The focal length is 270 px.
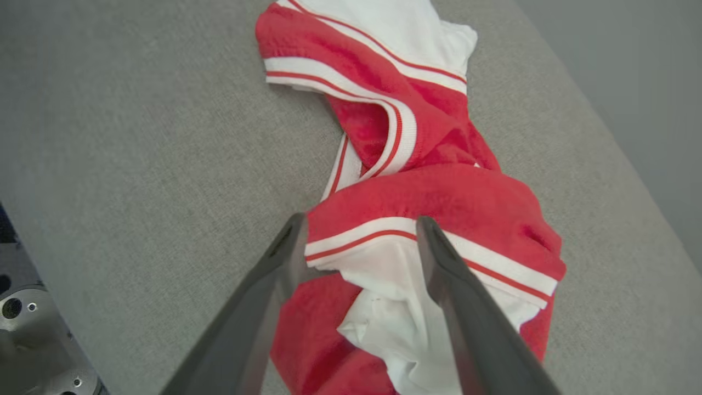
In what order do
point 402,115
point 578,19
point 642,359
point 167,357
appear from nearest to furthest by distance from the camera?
point 402,115 < point 167,357 < point 642,359 < point 578,19

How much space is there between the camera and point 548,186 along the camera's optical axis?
228 millimetres

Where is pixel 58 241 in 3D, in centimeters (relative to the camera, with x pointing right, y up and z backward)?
(-20.6, -3.2, -18.1)

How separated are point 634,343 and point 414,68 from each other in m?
0.308

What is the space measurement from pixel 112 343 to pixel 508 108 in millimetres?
357

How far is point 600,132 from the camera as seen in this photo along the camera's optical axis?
0.849 ft

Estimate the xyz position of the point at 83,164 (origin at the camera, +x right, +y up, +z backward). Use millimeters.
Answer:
(-190, 23, -185)

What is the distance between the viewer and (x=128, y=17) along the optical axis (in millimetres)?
195

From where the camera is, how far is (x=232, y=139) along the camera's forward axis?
0.629ft

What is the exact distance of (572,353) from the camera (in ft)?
0.688

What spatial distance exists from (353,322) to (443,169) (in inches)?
4.02

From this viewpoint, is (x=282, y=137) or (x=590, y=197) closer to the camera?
(x=282, y=137)

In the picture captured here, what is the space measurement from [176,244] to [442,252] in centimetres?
17.8

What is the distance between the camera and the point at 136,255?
0.182m

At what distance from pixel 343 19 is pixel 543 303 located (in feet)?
0.766

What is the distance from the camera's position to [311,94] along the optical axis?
0.202 metres

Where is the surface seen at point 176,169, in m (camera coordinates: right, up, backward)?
(-0.121, 0.019, -0.187)

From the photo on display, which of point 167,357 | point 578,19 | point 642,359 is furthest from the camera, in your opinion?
point 578,19

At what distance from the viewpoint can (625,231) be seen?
0.243m

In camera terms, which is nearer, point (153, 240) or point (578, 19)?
point (153, 240)

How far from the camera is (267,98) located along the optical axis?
7.78 inches

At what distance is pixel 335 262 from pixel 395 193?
0.183 ft
